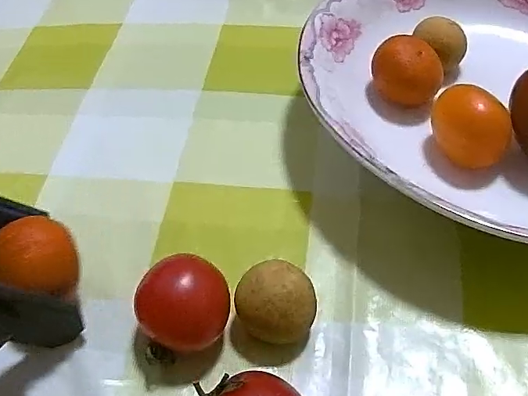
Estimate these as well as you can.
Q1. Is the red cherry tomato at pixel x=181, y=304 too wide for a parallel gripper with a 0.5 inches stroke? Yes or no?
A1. yes

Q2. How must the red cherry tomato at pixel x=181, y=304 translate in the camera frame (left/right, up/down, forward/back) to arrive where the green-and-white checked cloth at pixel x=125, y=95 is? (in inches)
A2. 2 inches left / 4 inches up / 3 inches forward

